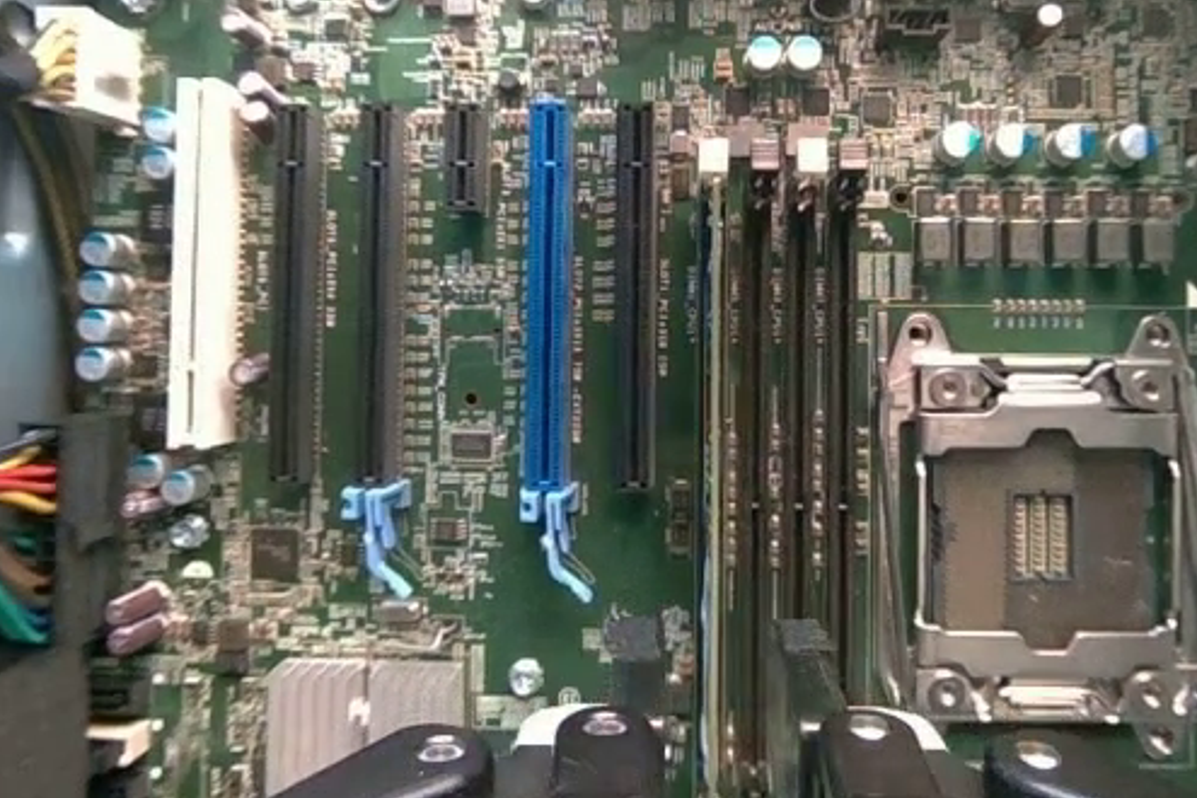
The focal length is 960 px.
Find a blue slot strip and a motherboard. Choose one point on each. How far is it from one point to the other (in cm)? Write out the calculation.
Blue slot strip: pixel (547, 494), depth ≈ 21.9 cm
Motherboard: pixel (608, 313), depth ≈ 23.2 cm
Gap across the image ≈ 4.3 cm
Depth gap = 23.2 − 21.9 = 1.3 cm
Straight-line distance = √(gap across the image² + depth gap²) = √(4.3² + 1.3²) = 4.5 cm
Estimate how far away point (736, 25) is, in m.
0.23
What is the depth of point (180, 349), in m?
0.22
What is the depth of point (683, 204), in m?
0.23
